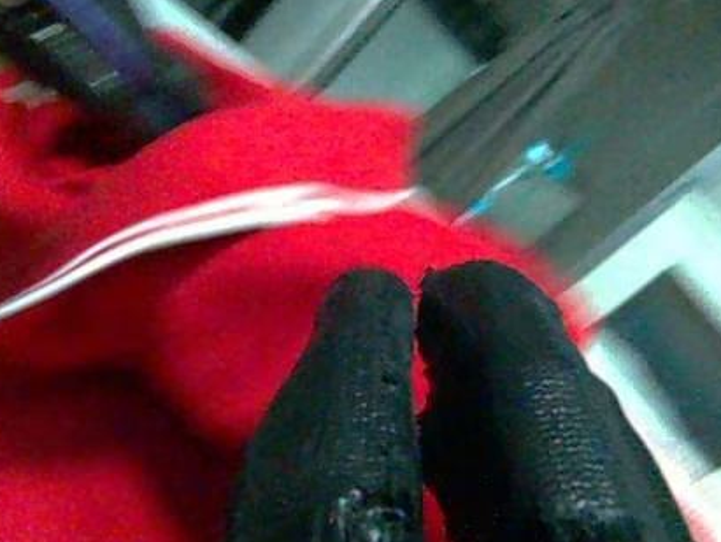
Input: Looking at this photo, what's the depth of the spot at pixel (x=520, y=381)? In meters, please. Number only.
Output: 0.068
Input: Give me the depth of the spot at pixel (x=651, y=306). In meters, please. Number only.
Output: 0.964
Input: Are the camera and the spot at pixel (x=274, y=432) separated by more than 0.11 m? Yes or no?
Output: no
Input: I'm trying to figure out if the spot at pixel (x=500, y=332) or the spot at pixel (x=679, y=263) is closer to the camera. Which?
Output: spot at pixel (x=500, y=332)
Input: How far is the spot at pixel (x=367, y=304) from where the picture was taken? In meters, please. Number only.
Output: 0.081
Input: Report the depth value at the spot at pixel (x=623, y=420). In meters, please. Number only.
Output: 0.068
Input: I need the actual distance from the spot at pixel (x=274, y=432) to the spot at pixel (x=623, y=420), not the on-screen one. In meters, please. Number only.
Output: 0.033
